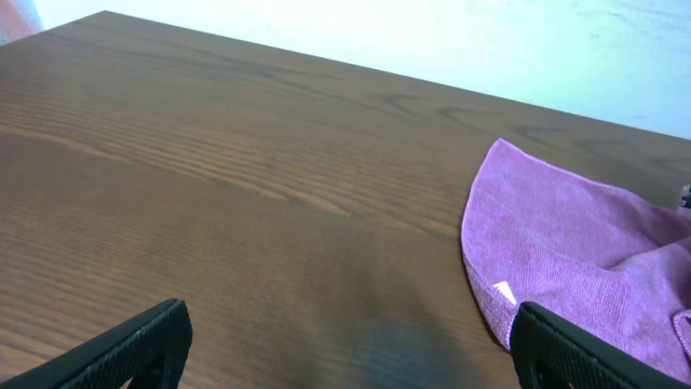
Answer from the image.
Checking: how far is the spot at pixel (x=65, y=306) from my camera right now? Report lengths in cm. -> approx. 22.9 centimetres
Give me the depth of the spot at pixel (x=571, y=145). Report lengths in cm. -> approx. 49.1 centimetres
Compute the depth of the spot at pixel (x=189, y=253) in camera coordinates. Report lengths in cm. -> approx. 27.2 centimetres
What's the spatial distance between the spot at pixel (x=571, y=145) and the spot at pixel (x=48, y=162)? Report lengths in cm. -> approx. 61.9 centimetres
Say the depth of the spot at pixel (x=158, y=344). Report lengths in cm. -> approx. 8.0 centimetres
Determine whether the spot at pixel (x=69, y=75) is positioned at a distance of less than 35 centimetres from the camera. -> no
